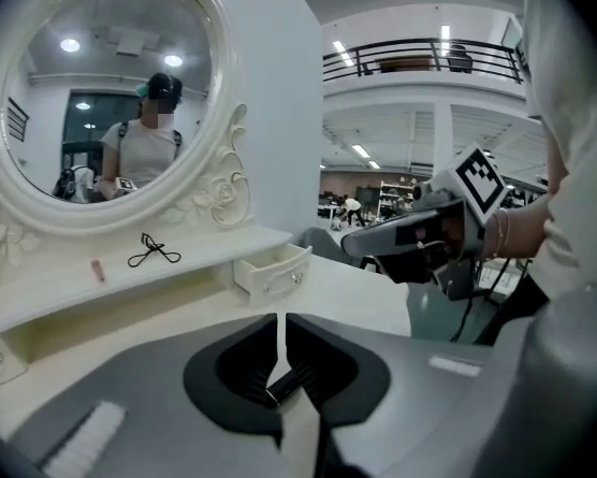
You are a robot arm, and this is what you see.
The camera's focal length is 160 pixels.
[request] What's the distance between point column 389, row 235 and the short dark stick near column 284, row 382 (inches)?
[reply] 7.6 in.
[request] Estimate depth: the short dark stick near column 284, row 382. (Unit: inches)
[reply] 5.6 in.
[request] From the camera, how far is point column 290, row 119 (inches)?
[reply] 21.2 in.
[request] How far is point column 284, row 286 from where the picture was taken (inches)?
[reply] 11.3 in.
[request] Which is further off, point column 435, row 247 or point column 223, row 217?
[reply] Point column 223, row 217.
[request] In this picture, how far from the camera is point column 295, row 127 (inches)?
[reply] 22.5 in.
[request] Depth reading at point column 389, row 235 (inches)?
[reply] 6.0 in.
